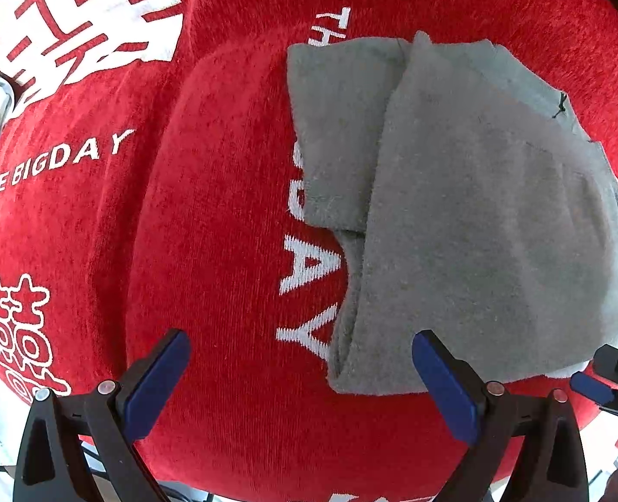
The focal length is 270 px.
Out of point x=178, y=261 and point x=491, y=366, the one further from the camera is point x=178, y=261.
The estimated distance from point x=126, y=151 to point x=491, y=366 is 31.6 centimetres.
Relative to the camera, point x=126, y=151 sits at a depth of 17.6 centimetres.
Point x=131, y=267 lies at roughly 17.6 centimetres from the camera.
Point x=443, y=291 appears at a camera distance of 13.5 centimetres.
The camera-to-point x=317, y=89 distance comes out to 15.1 centimetres.
